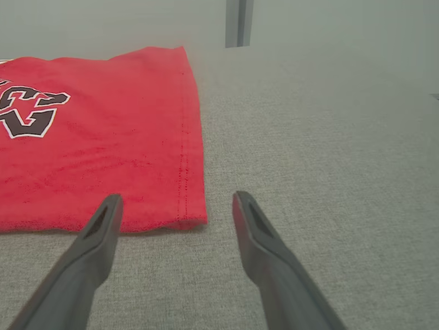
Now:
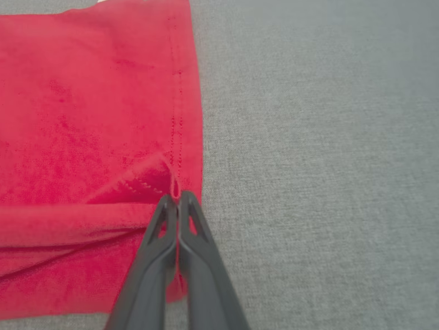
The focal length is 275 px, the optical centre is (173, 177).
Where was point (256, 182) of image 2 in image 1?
[242, 154]
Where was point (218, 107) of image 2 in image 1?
[213, 118]
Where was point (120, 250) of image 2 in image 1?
[157, 187]
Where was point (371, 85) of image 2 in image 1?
[311, 106]
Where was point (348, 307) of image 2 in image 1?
[308, 212]
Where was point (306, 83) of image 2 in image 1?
[269, 106]
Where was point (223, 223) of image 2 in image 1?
[223, 175]
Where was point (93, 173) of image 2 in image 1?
[134, 151]
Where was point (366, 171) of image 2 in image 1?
[311, 147]
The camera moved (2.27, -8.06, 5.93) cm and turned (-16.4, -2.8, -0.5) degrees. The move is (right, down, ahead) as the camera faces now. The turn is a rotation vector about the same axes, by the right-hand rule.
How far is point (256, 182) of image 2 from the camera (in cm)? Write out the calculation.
Same point in image 1: (242, 154)
Lens distortion: small
Corrected for the turn = (242, 154) rotated by (16.4, 2.8, 0.5) degrees = (262, 70)
Shift in y = 70 - 182 = -112 px
Pixels from centre = 70 - 177 = -107 px
Depth = (focal length * move down - pixels from centre * move ahead) / shift = (275 * (-8.06) - (-107) * 5.93) / (-112) = (-2216.5 - (-634.51)) / (-112) = -1581.99 / (-112) = 14.1 cm
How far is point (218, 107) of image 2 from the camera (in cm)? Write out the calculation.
Same point in image 1: (213, 118)
Lens distortion: small
Corrected for the turn = (213, 118) rotated by (16.4, 2.8, 0.5) degrees = (233, 27)
Shift in y = 27 - 107 = -80 px
Pixels from centre = 27 - 177 = -150 px
Depth = (focal length * move down - pixels from centre * move ahead) / shift = (275 * (-8.06) - (-150) * 5.93) / (-80) = (-2216.5 - (-889.5)) / (-80) = -1327 / (-80) = 16.6 cm
